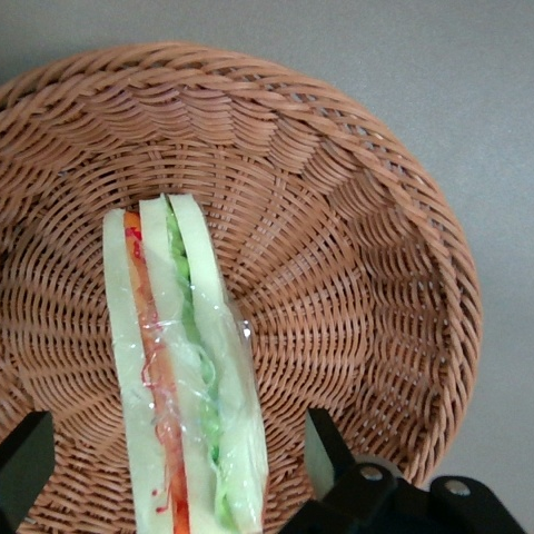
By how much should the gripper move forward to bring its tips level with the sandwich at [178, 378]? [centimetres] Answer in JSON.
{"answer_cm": 0.6}
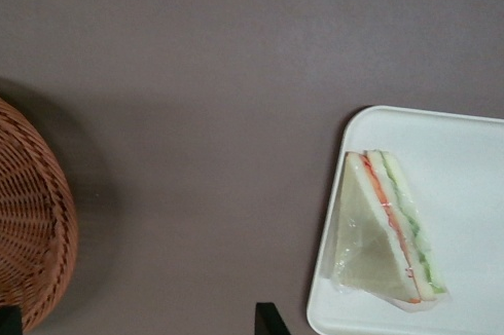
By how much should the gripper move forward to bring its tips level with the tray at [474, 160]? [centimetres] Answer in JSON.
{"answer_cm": 25.1}
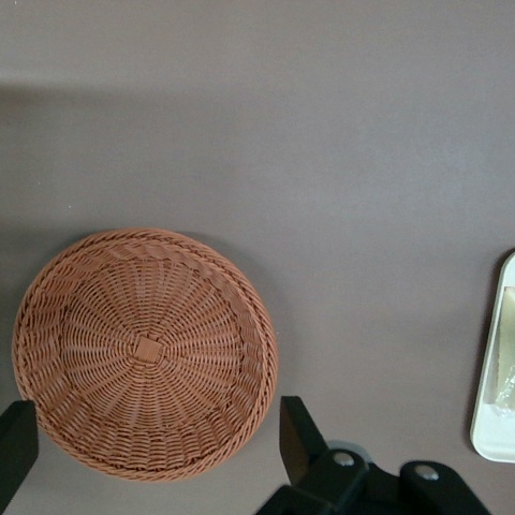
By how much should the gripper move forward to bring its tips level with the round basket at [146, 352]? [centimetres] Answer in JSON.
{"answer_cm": 31.7}
